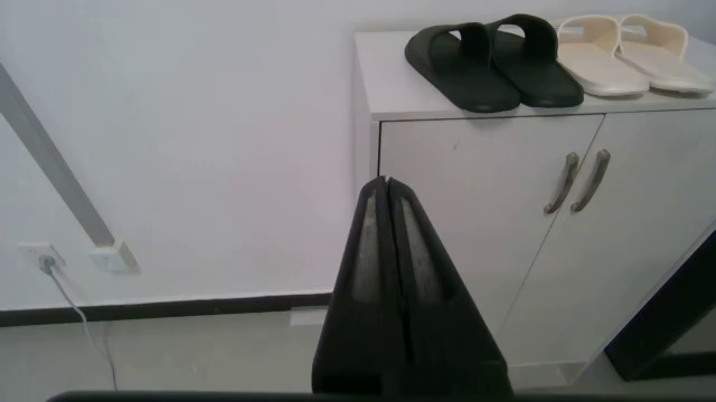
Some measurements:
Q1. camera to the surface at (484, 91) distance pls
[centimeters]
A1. 40.0 cm

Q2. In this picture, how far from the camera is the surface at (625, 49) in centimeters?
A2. 49.7 cm

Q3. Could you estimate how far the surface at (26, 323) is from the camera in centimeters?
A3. 105.3 cm

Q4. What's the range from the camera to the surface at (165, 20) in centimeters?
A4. 58.5 cm

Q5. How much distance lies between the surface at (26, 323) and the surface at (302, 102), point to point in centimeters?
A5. 108.9 cm

